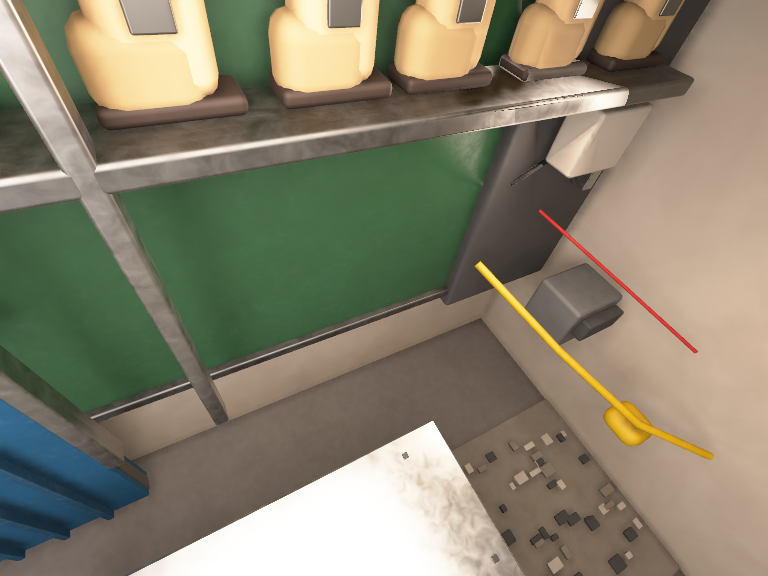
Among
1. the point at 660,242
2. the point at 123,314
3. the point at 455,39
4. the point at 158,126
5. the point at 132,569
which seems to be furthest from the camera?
the point at 132,569

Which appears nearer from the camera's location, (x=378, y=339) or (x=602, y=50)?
(x=602, y=50)

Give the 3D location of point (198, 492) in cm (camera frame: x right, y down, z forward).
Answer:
(-102.9, 113.4, 211.0)

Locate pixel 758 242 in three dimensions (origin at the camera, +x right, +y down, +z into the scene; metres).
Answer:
(1.392, -0.169, 1.414)

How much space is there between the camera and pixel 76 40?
586mm

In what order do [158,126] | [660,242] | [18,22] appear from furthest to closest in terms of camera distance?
[660,242]
[158,126]
[18,22]

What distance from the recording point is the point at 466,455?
2385mm

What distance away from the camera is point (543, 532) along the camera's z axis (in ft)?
7.025

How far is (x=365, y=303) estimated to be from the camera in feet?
5.820

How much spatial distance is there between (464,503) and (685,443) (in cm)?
102.2

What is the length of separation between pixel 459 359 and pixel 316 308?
156.3cm

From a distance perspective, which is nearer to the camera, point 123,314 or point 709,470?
point 123,314

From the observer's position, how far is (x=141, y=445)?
2.109m

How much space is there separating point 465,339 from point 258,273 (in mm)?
2028

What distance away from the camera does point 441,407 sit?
2590 mm

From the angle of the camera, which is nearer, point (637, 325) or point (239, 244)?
point (239, 244)

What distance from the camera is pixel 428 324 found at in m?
2.738

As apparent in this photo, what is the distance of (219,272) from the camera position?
1226 millimetres

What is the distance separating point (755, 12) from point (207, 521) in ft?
10.321

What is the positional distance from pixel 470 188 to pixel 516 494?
184.9 cm

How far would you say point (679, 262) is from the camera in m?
1.673

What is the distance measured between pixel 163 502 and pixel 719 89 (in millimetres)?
3138

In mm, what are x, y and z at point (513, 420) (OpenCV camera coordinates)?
(874, 895, 2569)
